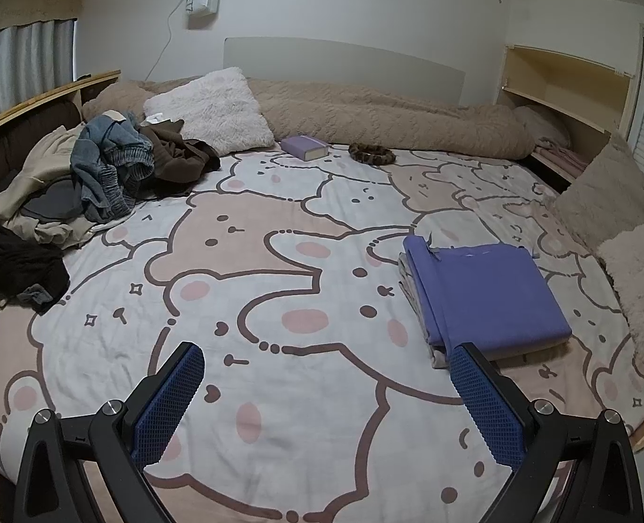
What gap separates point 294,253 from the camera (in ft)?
1.659

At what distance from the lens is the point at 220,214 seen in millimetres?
584

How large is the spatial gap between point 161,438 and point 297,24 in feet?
4.586

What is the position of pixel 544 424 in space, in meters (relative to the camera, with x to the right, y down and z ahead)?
(0.060, 0.044, 0.052)

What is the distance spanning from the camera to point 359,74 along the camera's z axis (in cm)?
111.7

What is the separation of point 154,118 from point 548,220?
1274mm

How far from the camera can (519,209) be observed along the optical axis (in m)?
0.737

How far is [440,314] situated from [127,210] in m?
0.659

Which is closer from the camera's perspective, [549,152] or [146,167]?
[146,167]

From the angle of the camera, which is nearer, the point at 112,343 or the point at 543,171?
the point at 112,343

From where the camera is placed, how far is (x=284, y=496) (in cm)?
20.6

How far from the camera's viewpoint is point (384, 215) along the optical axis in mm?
632

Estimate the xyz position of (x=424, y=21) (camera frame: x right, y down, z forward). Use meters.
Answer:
(0.465, -1.115, 0.945)

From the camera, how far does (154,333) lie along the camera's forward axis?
33.9cm

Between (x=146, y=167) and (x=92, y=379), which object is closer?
(x=92, y=379)

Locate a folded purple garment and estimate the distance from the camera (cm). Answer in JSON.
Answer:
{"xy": [482, 296], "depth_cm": 37.2}

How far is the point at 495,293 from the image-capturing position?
0.376 m

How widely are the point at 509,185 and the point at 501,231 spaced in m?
0.396
